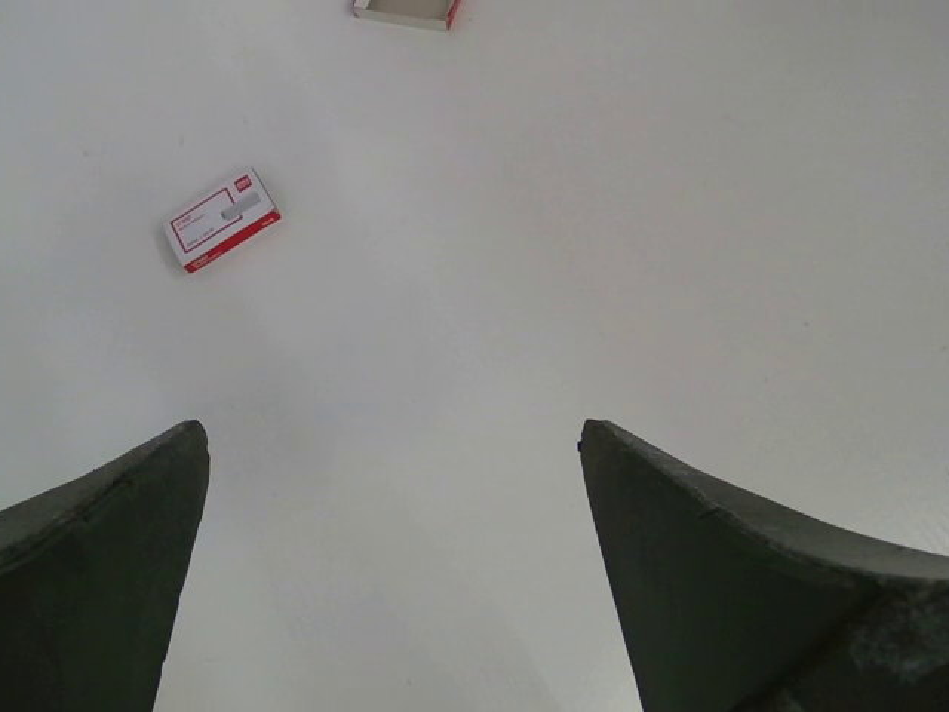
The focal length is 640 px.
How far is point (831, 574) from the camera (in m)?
0.064
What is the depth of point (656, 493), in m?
0.107
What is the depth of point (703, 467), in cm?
32.9
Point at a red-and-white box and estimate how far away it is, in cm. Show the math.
Pixel: (233, 211)
Endpoints: (172, 249), (267, 191)
Size in pixels = sqrt((267 - 172)**2 + (249 - 191)**2) = 111 px
True size ~ 7.0 cm
Distance from the camera = focal length * true size / size in pixels = 640 * 7.0 / 111 = 40.4 cm
